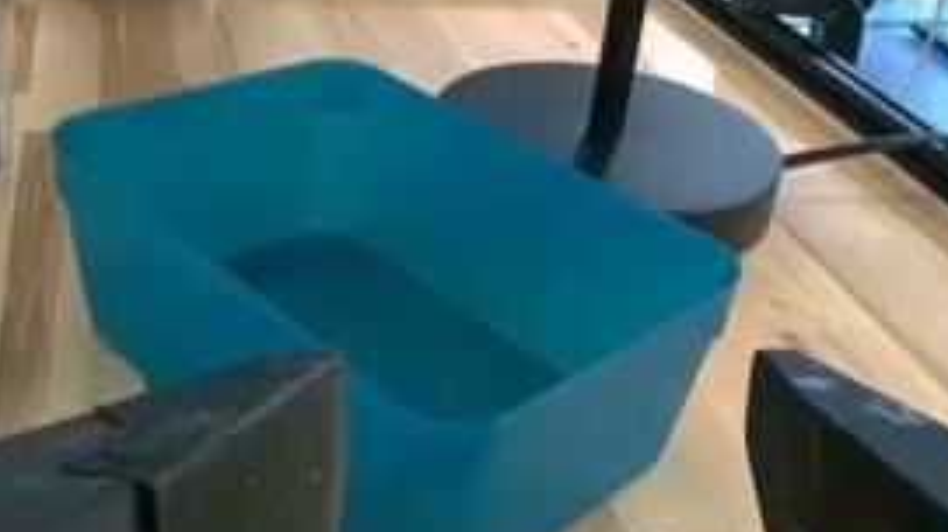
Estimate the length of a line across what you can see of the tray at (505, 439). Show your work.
Real size ≈ 18.5 cm
Edges: (58, 168), (648, 468)
Size in pixels = √((648 - 58)² + (468 - 168)²) = 662 px
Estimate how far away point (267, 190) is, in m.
0.39
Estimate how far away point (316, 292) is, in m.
0.39
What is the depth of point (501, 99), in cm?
50.4
